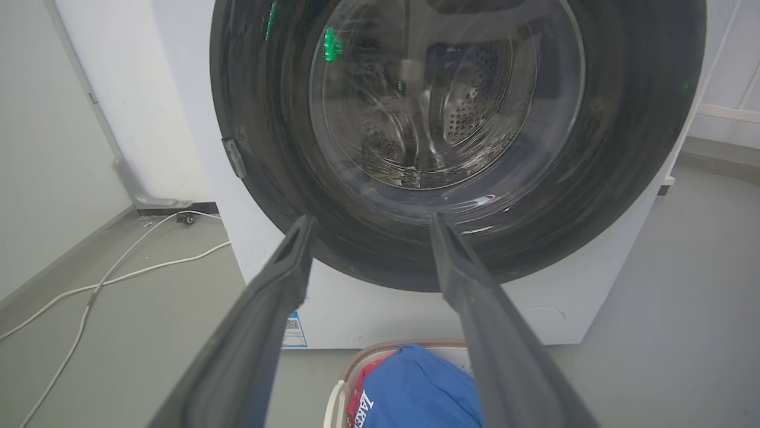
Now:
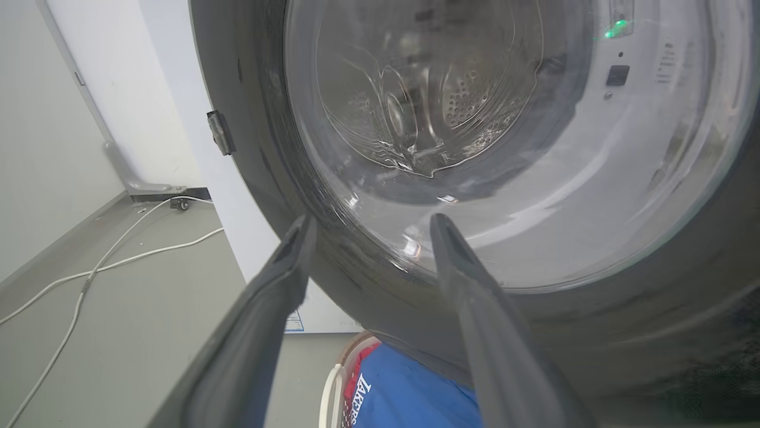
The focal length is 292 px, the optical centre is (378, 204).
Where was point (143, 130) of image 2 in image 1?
[152, 146]
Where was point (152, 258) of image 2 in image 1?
[158, 272]
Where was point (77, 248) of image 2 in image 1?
[84, 261]
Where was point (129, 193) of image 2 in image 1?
[136, 207]
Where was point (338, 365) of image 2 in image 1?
[341, 381]
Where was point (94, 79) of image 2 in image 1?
[107, 97]
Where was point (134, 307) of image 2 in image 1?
[139, 321]
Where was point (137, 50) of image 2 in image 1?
[149, 71]
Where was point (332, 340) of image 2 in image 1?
[335, 356]
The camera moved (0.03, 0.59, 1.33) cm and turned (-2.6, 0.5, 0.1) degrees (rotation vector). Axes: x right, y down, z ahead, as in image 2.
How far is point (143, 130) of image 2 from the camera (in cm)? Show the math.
Match in image 1: (152, 146)
Lens distortion: small
Without the rotation = (152, 146) rotated by (2.6, -0.5, -0.1) degrees = (145, 132)
Parallax in x = 145 - 143 = 2 px, too small to triangulate
Estimated depth ≈ 95.6 cm
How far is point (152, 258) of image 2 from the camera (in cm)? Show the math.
Match in image 1: (158, 272)
Lens distortion: small
Without the rotation = (158, 272) rotated by (2.6, -0.5, -0.1) degrees = (156, 259)
Parallax in x = 156 - 152 = 4 px, too small to triangulate
Estimated depth ≈ 84.5 cm
